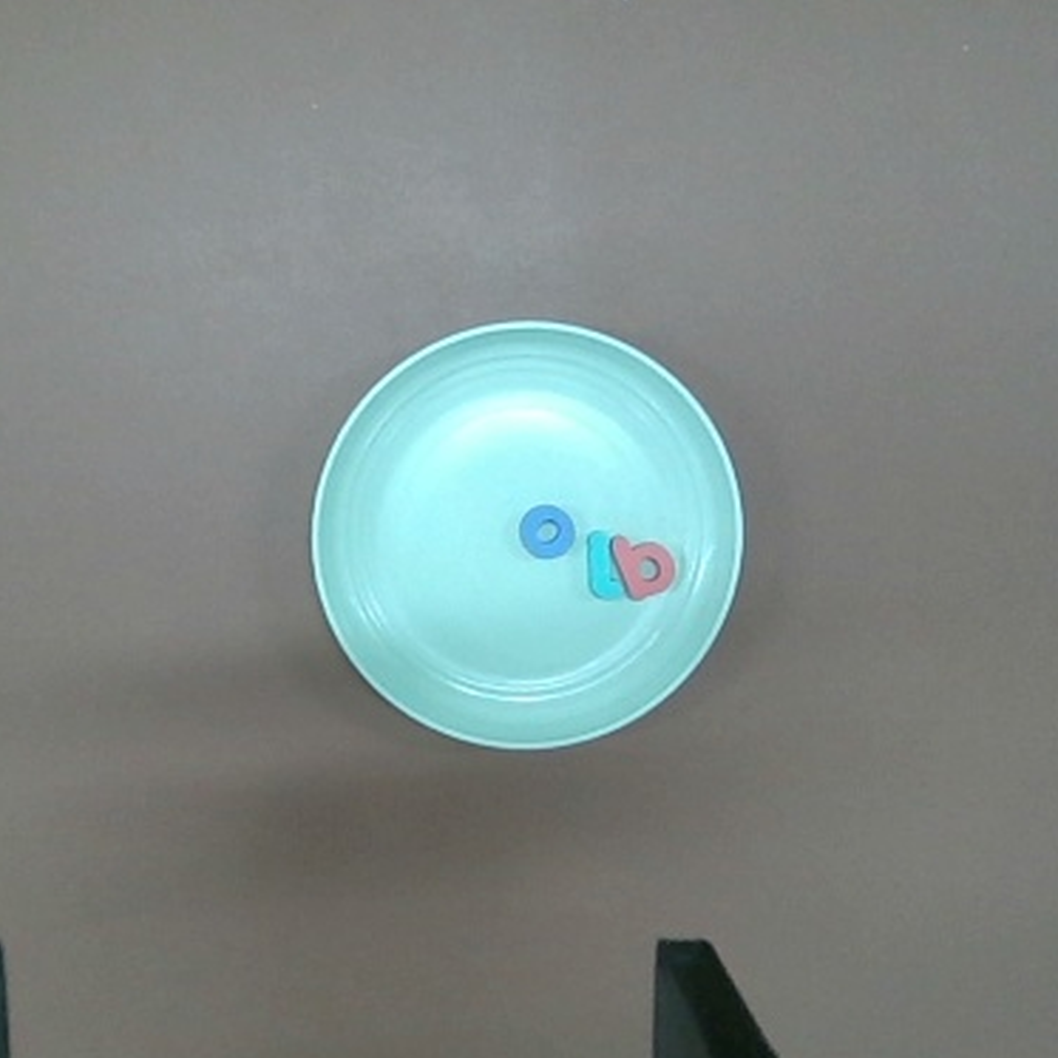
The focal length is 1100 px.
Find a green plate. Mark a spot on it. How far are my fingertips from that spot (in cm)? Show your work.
Where the fingertips would meet: pixel (334, 964), depth ≈ 16.4 cm
Green plate: pixel (503, 642), depth ≈ 52.9 cm
Ahead = object depth - fingertip depth = 52.9 - 16.4 = 36.5 cm
Right of the fingertips ≈ 5.9 cm
Down from the fingertips ≈ -1.7 cm
Distance = √(ahead² + right² + down²) = √(36.5² + 5.9² + (-1.7)²) = 37.0 cm
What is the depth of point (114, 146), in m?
0.51
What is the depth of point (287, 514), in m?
0.53
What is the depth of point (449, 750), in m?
0.54
